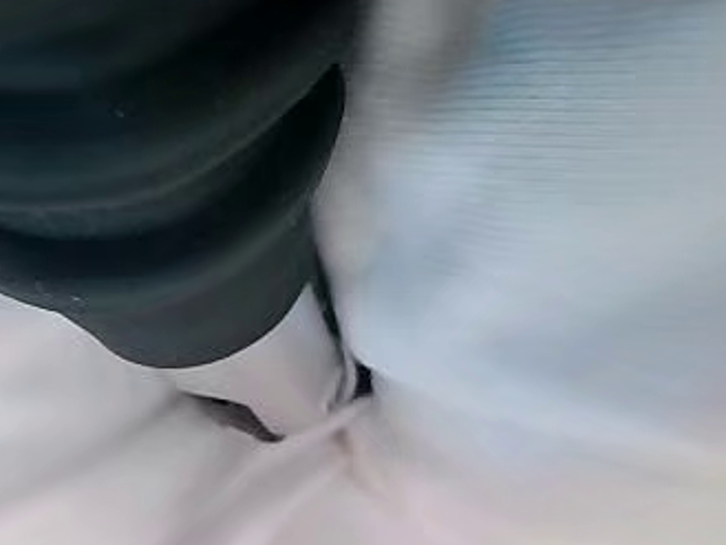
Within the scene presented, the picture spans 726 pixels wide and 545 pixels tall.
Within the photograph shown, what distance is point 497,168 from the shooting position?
0.07m

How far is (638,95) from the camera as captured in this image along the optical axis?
0.221 feet

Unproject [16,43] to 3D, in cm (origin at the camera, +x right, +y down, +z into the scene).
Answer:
(-2.6, -1.7, 5.7)

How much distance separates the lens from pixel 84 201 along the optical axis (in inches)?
2.53

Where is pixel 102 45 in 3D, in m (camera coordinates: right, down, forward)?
(-0.021, -0.018, 0.058)

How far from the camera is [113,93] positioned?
0.06 metres

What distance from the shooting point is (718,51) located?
66mm

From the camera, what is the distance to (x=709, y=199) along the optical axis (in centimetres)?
7.0

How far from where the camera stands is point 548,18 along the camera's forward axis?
0.07 metres

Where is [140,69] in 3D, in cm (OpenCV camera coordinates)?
(-1.8, -1.7, 6.0)

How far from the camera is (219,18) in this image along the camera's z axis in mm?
60

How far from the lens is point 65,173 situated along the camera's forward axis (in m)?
0.06
